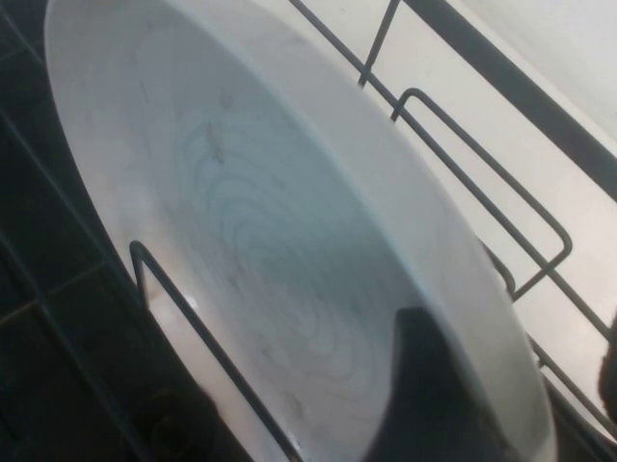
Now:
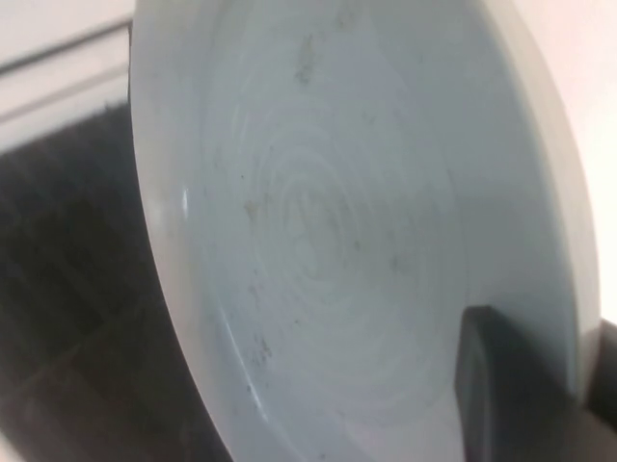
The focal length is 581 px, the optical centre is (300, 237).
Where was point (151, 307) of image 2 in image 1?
[65, 310]
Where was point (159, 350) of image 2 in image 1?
[64, 398]
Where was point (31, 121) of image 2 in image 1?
out of view
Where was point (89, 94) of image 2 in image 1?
out of view
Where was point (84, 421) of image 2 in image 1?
out of view
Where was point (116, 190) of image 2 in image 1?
[40, 96]
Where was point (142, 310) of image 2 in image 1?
[45, 315]
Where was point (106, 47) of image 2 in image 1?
out of view
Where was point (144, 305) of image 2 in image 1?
[51, 306]
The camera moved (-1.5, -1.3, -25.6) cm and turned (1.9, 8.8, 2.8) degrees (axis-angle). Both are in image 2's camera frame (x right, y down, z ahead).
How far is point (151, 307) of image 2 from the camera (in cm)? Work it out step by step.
In image 1: (65, 310)
Lens distortion: small
Without the rotation = (65, 310) rotated by (-1.9, -8.8, -2.8) degrees = (-43, 351)
Shift in x = -43 - 151 = -194 px
Pixels from centre = -43 - 300 = -343 px
Depth = (focal length · move right - pixels from centre · move ahead) / shift = (581 · (-1.5) - (-343) · (-25.6)) / (-194) = (-871.5 - 8780.8) / (-194) = -9652.3 / (-194) = 49.8 cm
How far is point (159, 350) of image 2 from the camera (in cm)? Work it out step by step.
In image 1: (64, 398)
Lens distortion: small
Without the rotation = (64, 398) rotated by (-1.9, -8.8, -2.8) degrees = (-41, 447)
Shift in x = -41 - 159 = -200 px
Pixels from centre = -41 - 300 = -341 px
Depth = (focal length · move right - pixels from centre · move ahead) / shift = (581 · (-1.5) - (-341) · (-25.6)) / (-200) = (-871.5 - 8729.6) / (-200) = -9601.1 / (-200) = 48.0 cm
